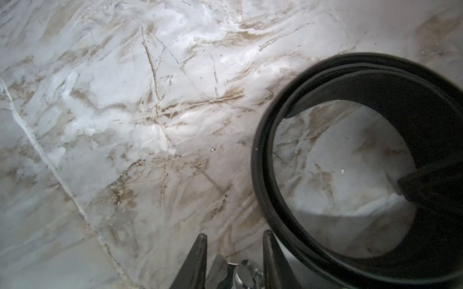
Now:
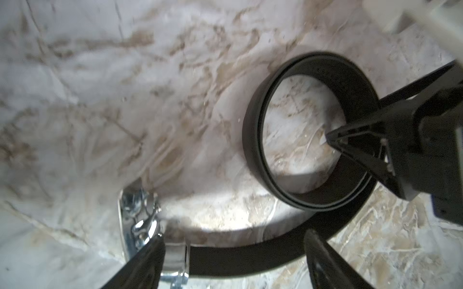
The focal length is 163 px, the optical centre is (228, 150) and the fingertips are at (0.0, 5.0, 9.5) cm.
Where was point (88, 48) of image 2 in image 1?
[190, 108]
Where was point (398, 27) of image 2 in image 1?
out of view
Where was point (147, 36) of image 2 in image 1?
[238, 92]
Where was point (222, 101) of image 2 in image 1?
[318, 149]
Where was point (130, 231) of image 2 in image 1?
out of view
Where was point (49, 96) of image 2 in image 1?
[155, 149]
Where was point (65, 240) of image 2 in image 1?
out of view
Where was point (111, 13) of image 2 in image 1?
[210, 79]
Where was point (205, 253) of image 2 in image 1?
out of view
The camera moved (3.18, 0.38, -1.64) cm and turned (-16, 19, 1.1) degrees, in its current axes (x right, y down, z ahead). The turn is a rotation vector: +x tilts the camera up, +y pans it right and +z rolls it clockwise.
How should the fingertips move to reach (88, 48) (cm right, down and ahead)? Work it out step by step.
Match in image 1: (190, 108)
Lens distortion: small
Corrected for the turn = (190, 108) rotated by (16, -19, -1.1) degrees = (113, 43)
Shift in x = 113 - 88 = 25 px
Pixels from centre = 113 - 228 = -115 px
Depth = (focal length × move right - pixels from centre × move ahead) / shift = (163 × 3.18 - (-115) × (-1.64)) / 25 = (518.34 - 188.6) / 25 = 329.74 / 25 = 13.2 cm
Right of the camera ≈ -11.3 cm
Down from the camera ≈ -7.8 cm
Offset = (right, down, depth) - fingertips = (-11.3, -7.8, 13.2) - (0.0, 5.0, 9.5) = (-11.3, -12.8, 3.7) cm
Between the fingers? no
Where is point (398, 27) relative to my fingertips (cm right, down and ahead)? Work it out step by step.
Match in image 1: out of view, so can't triangulate
Depth ≈ 9.2 cm
Right of the camera ≈ 9.5 cm
Down from the camera ≈ -6.5 cm
Offset = (right, down, depth) - fingertips = (9.5, -6.5, 9.2) - (0.0, 5.0, 9.5) = (9.5, -11.5, -0.3) cm
Between the fingers? no
